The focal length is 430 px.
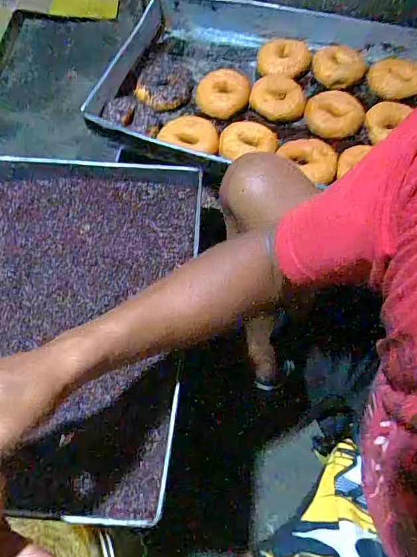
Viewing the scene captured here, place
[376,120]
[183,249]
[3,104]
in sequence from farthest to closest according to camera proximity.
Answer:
[3,104], [376,120], [183,249]

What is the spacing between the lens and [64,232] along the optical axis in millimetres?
616

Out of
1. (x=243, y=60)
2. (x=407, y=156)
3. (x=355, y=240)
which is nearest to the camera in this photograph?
(x=407, y=156)

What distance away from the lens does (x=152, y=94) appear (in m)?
0.792

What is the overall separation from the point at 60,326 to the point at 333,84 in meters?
0.650

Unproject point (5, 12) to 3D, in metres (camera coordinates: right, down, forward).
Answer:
(-0.730, -0.957, 1.535)

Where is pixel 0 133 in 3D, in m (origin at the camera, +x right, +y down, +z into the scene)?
(-0.721, -0.502, 1.481)

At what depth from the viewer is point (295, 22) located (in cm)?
84.0

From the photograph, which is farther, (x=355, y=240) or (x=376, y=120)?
(x=376, y=120)

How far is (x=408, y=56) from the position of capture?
2.717 ft

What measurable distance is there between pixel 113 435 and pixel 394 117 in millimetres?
692

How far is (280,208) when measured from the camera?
1.744ft

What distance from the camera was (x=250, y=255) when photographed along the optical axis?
0.430 meters

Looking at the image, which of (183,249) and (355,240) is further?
(183,249)

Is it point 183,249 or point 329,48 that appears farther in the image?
point 329,48

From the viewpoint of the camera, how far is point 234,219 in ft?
1.772

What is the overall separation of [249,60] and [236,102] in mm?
131

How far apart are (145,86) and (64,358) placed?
618 mm

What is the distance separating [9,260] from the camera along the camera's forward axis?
23.54 inches

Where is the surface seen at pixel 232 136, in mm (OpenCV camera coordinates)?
(42, -244, 736)

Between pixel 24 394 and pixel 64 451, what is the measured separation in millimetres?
191

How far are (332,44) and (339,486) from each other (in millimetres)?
781

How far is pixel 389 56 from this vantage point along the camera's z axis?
0.830 m
